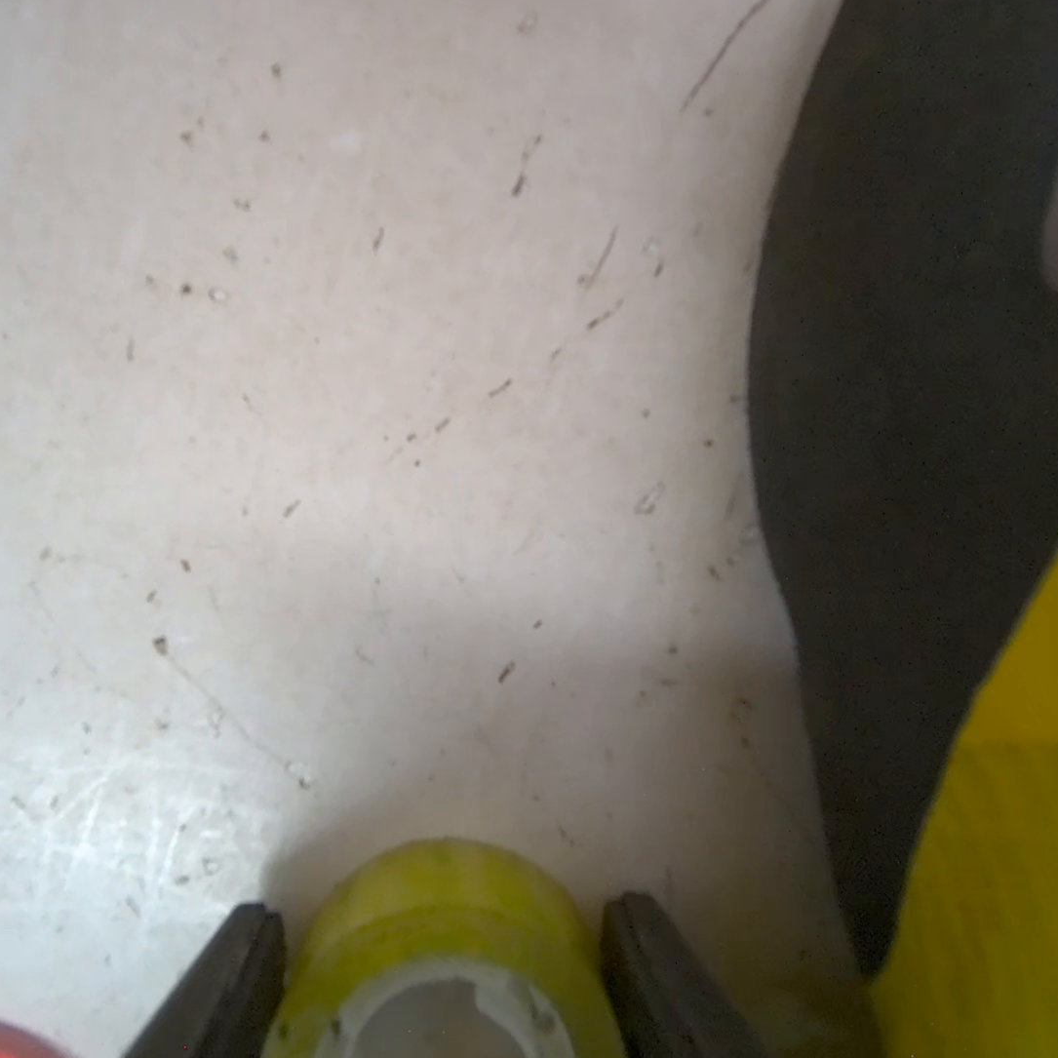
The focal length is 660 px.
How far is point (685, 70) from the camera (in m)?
0.094
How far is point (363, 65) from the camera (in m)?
0.095
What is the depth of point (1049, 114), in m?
0.072
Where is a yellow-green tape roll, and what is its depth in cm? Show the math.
Position in the image: (451, 933)
Endpoints: (285, 999), (607, 999)
Apparent size = 607 - 285 = 322 px
True size ≈ 3.9 cm
Distance = focal length × true size / apparent size = 660 × 3.9 / 322 = 8.0 cm
